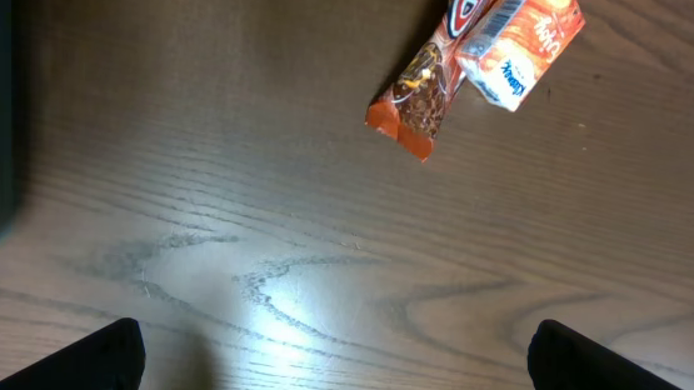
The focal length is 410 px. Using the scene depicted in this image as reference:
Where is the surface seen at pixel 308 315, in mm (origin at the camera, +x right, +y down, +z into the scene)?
(-30, 91, 305)

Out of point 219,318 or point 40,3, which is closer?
point 40,3

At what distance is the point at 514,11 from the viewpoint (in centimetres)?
23.4

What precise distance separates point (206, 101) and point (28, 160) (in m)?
0.117

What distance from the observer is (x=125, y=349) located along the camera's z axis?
87 millimetres

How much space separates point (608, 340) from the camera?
36.2cm

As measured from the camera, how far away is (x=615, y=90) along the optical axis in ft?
1.006

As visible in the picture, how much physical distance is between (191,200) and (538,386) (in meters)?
0.234

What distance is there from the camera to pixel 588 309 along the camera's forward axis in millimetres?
350

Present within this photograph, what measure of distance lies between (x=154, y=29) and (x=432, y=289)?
10.39 inches

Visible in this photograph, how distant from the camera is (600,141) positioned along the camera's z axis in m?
0.314

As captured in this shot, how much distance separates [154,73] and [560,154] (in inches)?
11.47

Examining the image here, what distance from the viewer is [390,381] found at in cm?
33.3

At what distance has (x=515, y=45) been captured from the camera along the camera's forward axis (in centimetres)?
23.9

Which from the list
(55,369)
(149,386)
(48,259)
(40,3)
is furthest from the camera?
(149,386)

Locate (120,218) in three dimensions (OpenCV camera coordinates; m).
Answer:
(-0.151, 0.015, 0.264)

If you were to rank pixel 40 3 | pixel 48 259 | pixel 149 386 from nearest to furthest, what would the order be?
pixel 40 3, pixel 48 259, pixel 149 386

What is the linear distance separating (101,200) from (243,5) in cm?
15.5

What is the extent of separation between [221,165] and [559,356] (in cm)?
23.0

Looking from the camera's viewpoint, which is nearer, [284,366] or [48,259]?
[48,259]

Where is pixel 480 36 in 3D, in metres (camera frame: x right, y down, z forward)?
(0.078, -0.092, 0.239)

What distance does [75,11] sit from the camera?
0.231 metres

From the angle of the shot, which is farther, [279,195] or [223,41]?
[279,195]
